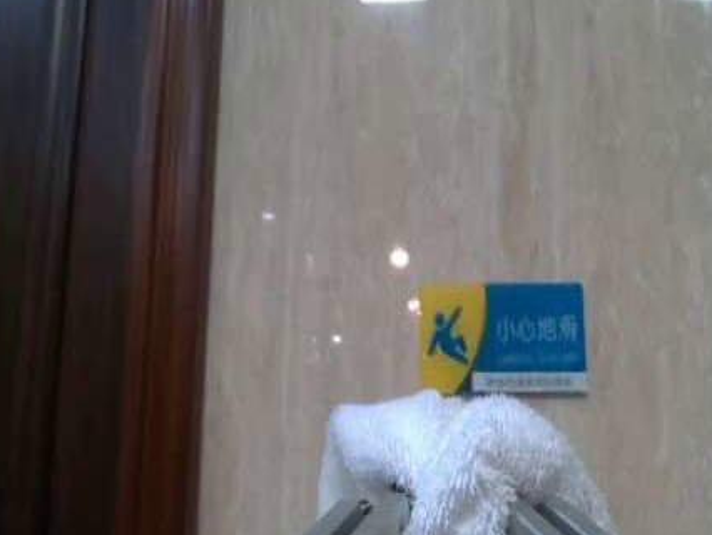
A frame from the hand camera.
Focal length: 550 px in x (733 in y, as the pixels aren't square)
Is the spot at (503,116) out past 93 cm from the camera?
Nope.
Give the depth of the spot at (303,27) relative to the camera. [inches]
17.8 in.
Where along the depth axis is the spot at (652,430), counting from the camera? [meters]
0.363 m.
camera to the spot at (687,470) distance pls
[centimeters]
35.4 cm.
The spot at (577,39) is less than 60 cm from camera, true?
Yep.
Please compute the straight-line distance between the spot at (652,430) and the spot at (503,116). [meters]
0.208 m.
